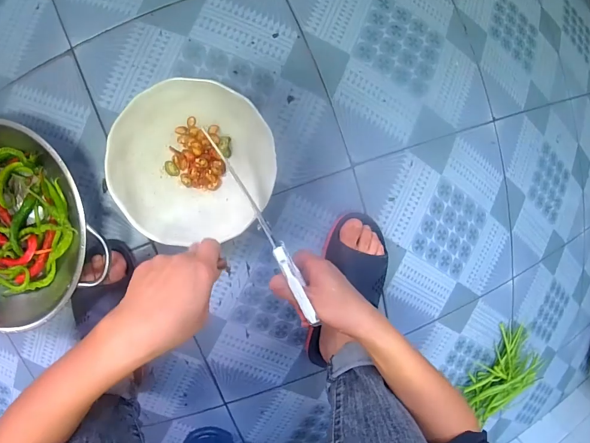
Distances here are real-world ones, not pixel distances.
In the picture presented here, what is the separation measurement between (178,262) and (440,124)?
473 millimetres

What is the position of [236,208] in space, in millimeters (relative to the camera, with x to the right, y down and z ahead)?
(-73, -16, 456)

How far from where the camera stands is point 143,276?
29.9cm

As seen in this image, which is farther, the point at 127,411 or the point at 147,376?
the point at 147,376

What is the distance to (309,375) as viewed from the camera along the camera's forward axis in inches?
23.35

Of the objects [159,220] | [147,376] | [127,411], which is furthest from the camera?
[147,376]

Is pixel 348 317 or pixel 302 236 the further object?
pixel 302 236

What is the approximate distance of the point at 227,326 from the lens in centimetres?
53.8

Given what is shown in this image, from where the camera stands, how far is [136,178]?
0.426 meters

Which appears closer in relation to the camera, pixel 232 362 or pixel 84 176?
pixel 84 176

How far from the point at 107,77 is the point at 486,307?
77.0 cm

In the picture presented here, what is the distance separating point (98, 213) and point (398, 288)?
1.579ft

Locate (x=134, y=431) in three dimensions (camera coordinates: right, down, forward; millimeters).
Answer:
(-158, 219, 312)

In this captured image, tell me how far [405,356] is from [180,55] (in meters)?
0.456

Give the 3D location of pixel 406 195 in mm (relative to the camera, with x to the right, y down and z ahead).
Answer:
(178, -43, 566)

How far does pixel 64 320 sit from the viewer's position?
18.75 inches

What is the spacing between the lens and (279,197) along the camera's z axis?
51.9cm

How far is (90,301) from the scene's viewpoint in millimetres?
440

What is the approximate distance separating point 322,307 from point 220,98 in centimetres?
25.8

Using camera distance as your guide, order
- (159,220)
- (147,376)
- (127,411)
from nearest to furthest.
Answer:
(127,411) < (159,220) < (147,376)

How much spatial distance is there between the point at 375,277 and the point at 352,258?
51 mm

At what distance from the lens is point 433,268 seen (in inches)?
23.87

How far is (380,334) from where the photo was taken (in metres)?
0.355
